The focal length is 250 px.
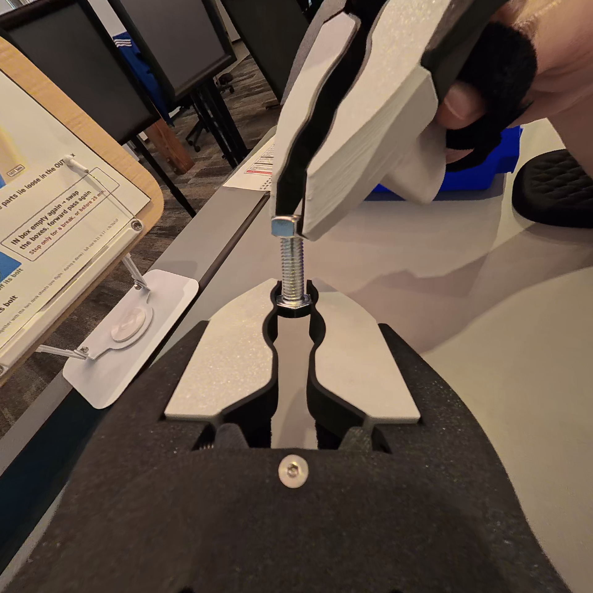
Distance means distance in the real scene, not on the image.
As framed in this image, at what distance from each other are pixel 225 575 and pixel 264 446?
23.7 cm

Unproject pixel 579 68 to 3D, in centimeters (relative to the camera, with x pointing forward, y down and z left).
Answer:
(10.4, -9.6, -11.9)

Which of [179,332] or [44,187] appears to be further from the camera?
[179,332]

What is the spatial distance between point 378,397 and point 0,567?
1.535 ft

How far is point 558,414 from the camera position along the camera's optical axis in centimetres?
19.3

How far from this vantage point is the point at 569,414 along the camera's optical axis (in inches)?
7.50

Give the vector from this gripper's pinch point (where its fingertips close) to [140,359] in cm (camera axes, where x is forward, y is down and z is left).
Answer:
(22.0, 10.0, 22.7)

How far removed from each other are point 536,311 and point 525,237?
0.329 ft

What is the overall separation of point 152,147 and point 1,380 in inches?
186.59

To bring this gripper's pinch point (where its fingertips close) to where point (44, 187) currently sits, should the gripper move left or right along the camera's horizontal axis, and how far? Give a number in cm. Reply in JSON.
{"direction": "left", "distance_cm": 26.5}

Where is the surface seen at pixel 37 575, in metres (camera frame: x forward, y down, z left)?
(0.040, 0.044, 0.041)

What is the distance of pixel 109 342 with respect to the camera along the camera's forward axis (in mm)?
403

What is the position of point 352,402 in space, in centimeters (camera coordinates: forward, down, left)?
(6.7, 2.8, -1.5)

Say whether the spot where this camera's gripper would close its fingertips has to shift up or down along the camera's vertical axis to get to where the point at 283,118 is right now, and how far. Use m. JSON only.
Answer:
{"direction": "up", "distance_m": 0.071}

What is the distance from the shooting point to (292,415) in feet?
0.839

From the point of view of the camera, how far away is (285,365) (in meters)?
0.290

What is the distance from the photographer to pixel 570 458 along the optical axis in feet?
0.583

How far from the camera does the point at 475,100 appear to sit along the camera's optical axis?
0.084 meters

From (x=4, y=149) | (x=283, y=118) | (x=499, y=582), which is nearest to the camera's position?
(x=499, y=582)

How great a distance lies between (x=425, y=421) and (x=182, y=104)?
379.8cm

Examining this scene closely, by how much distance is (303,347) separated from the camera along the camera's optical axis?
0.296 meters

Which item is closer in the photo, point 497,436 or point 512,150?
point 497,436

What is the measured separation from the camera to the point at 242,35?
855 mm

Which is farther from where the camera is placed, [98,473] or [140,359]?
[140,359]

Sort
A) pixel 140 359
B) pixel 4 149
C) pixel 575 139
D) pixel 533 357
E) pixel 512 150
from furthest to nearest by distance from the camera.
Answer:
pixel 140 359, pixel 512 150, pixel 4 149, pixel 533 357, pixel 575 139

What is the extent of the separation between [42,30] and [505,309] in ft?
3.800

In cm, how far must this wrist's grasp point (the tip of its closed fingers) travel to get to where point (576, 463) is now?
23.7
